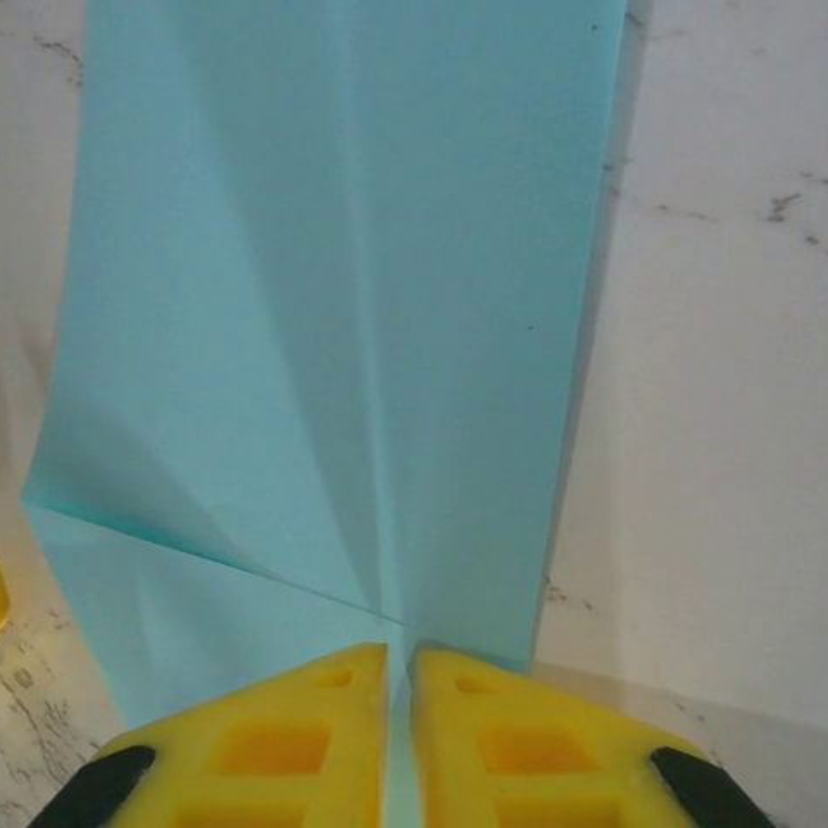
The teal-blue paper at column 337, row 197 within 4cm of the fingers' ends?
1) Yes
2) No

2

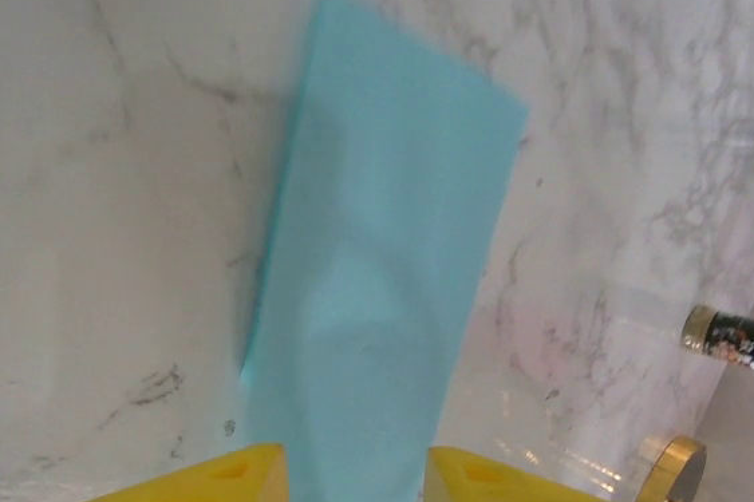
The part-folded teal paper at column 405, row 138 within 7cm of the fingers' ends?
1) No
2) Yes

1

